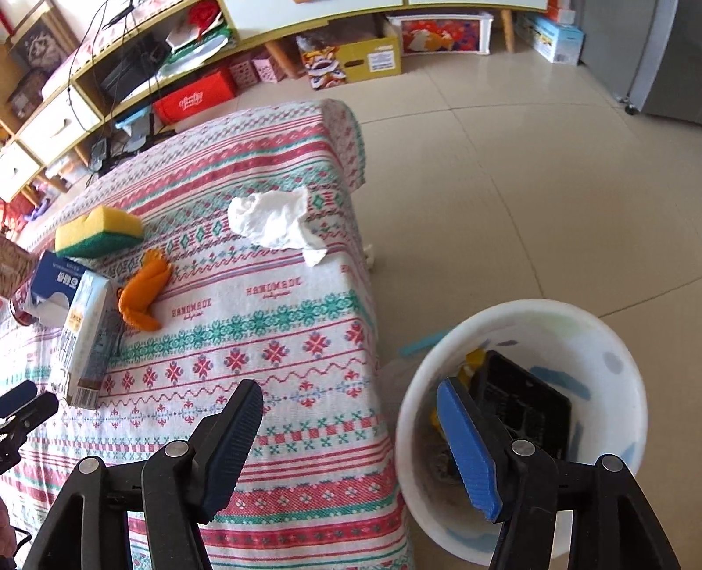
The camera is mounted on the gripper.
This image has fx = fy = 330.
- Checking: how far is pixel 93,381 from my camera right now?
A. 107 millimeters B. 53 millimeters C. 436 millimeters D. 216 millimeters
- D.
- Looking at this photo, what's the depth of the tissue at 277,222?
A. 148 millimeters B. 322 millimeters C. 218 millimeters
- C.
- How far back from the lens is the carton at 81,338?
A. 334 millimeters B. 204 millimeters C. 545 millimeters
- B.
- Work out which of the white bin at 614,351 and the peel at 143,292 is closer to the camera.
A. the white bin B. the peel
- A.
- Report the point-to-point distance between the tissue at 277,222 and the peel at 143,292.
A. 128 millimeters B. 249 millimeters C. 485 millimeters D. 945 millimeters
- A.
